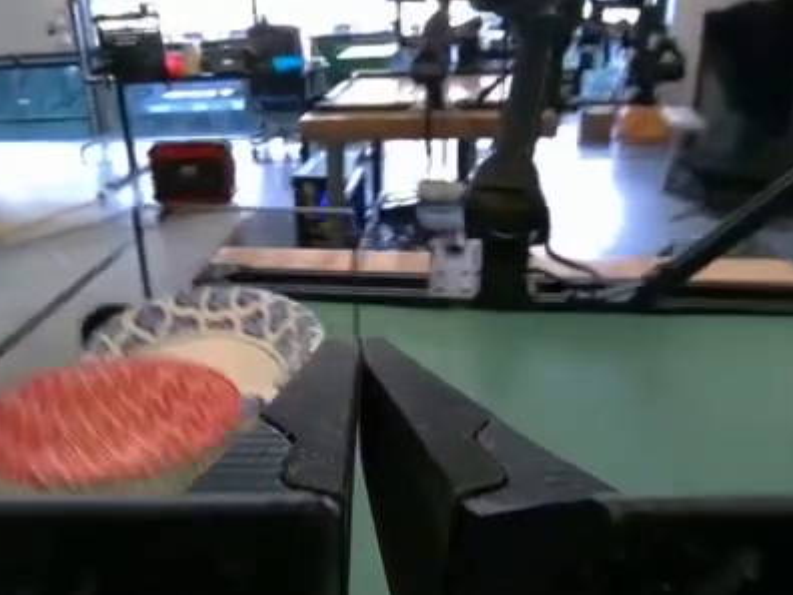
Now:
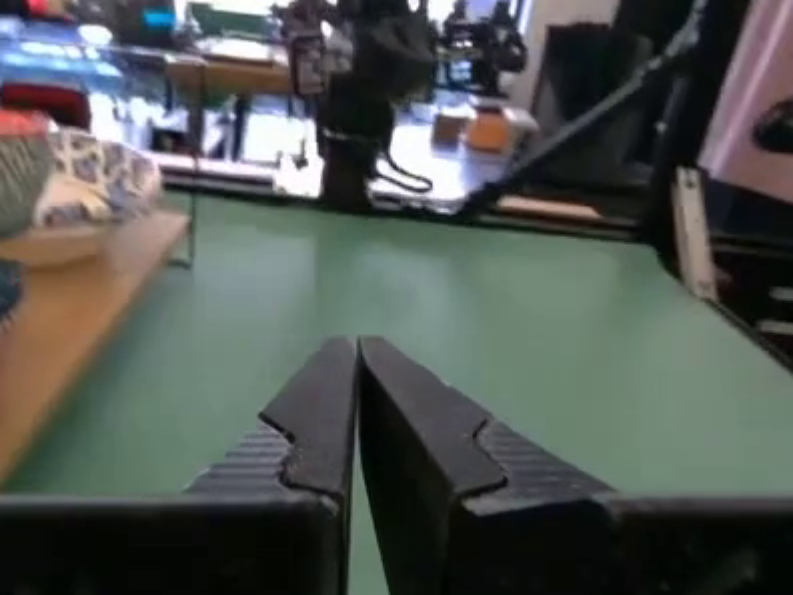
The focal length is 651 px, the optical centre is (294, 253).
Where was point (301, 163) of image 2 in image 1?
[454, 249]
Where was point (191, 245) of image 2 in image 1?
hidden
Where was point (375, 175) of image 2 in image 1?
[533, 262]
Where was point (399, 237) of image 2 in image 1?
[569, 337]
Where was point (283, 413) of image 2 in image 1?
on the gripper
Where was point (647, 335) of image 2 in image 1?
out of view
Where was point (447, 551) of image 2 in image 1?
on the gripper
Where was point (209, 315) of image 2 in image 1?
hidden
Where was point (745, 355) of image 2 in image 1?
out of view
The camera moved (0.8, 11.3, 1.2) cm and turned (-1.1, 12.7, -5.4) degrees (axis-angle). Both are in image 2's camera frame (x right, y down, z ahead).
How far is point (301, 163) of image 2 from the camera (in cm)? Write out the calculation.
Same point in image 1: (454, 249)
Lens distortion: small
Corrected for the turn = (454, 249) rotated by (1.1, -12.7, 5.4) degrees = (307, 245)
Parallax in y = 245 - 163 = 82 px
Pixels from centre = 245 - 253 = -8 px
Depth = (focal length * move down - pixels from centre * move ahead) / parallax = (651 * 11.3 - (-8) * 1.2) / 82 = (7356.3 - (-9.6)) / 82 = 7365.9 / 82 = 89.8 cm
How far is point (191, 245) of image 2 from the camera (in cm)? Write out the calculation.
Same point in image 1: hidden, so can't triangulate
Depth ~ 62.9 cm
